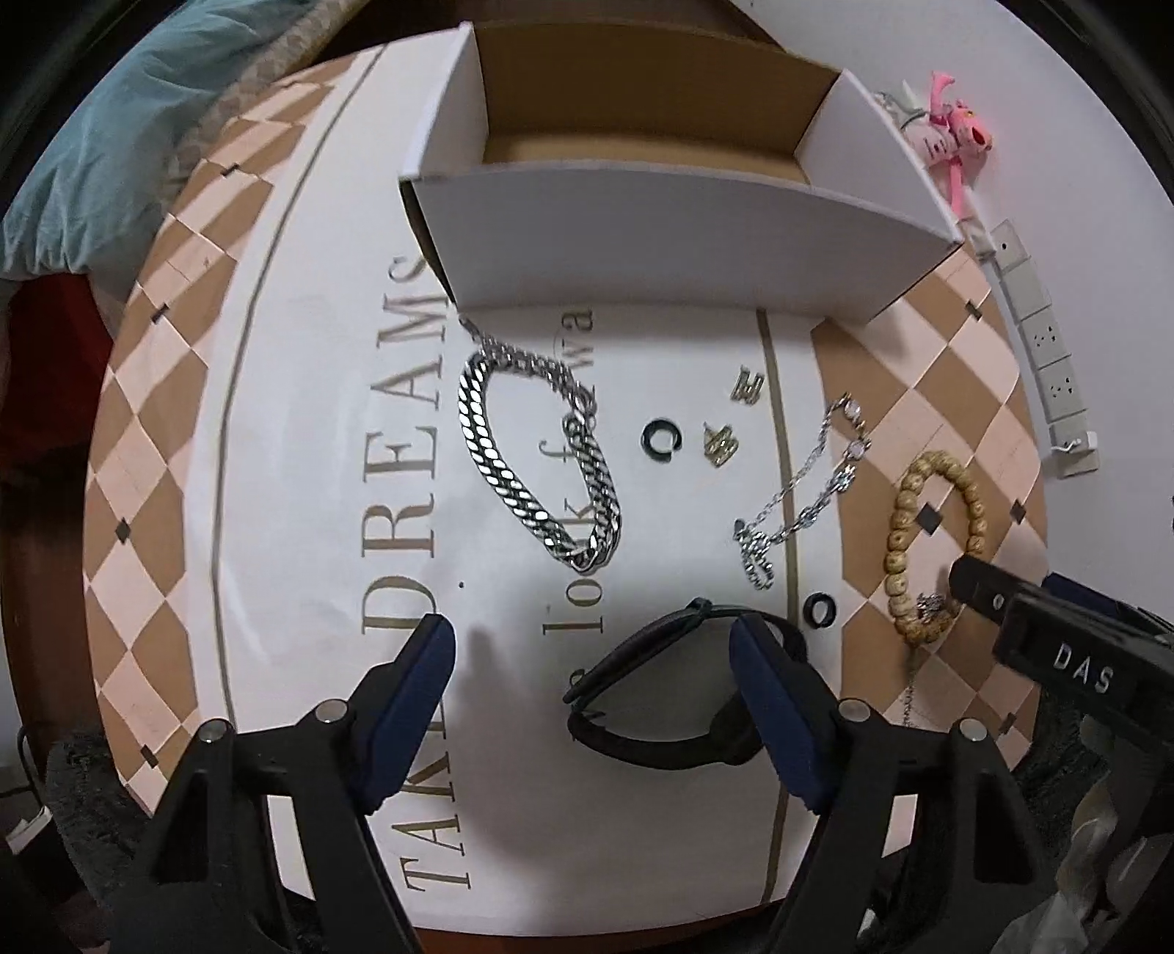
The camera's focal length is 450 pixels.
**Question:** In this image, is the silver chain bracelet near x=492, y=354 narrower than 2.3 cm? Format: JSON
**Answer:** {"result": false}

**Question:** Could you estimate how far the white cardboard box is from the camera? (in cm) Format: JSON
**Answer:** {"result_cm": 16.6}

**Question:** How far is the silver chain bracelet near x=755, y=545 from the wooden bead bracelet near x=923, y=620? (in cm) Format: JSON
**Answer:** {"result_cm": 9.0}

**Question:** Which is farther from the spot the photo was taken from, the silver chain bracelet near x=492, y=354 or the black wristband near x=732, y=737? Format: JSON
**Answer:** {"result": "silver chain bracelet"}

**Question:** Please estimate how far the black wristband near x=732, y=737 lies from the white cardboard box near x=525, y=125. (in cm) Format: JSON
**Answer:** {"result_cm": 27.3}

